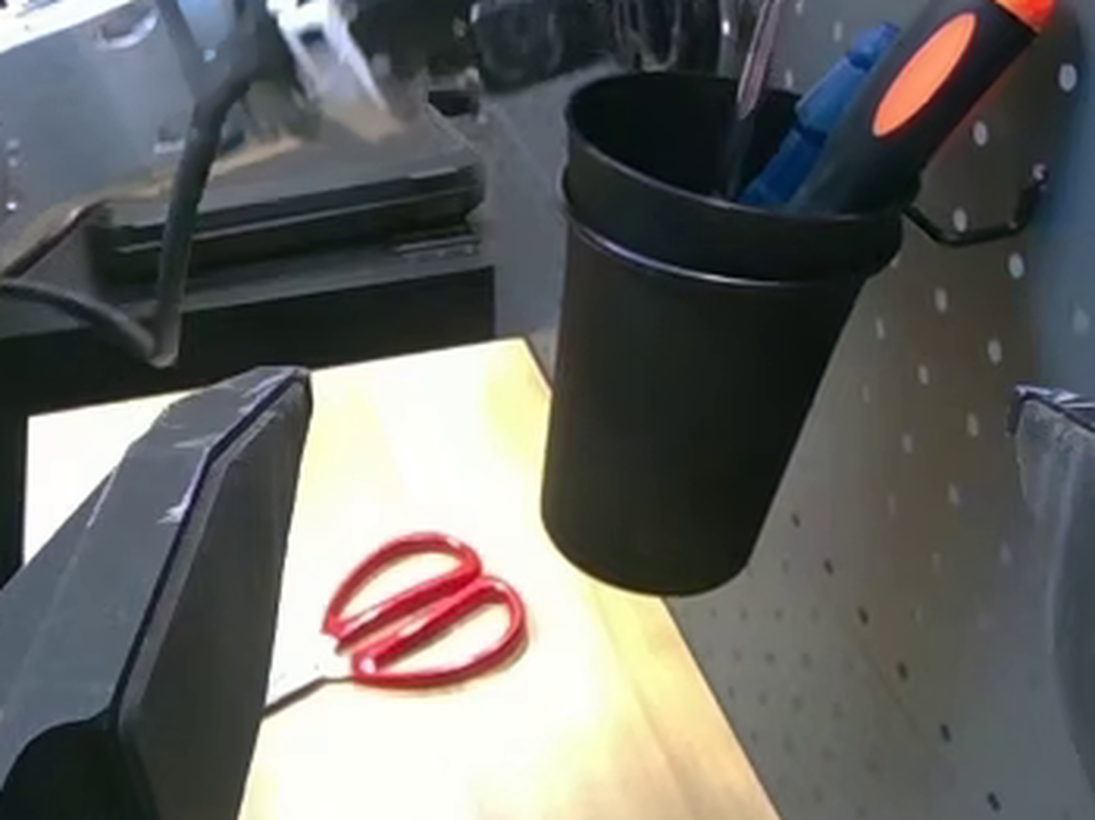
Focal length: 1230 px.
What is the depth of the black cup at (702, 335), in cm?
29.1
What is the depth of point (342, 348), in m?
1.034
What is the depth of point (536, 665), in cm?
55.6
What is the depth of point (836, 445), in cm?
40.1
